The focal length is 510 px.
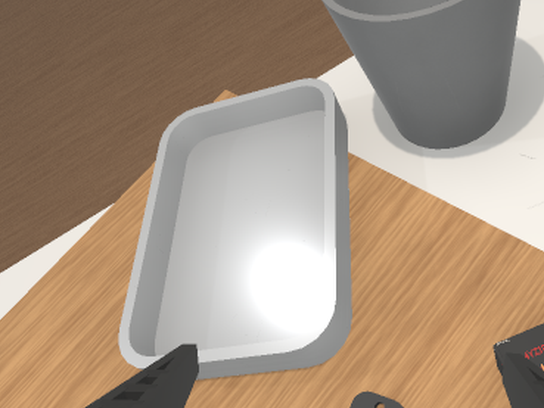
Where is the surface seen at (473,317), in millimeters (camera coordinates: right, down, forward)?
(81, 46, 194)

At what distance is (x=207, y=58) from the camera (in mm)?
2016

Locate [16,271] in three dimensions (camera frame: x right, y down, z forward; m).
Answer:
(-0.152, 0.042, 0.330)

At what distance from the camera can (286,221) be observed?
258 millimetres

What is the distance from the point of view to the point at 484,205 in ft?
0.720

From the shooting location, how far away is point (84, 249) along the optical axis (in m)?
0.315

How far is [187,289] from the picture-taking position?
0.858ft

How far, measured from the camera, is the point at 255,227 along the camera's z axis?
26.5cm

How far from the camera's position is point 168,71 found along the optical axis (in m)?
2.071

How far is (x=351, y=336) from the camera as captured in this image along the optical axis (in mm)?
213
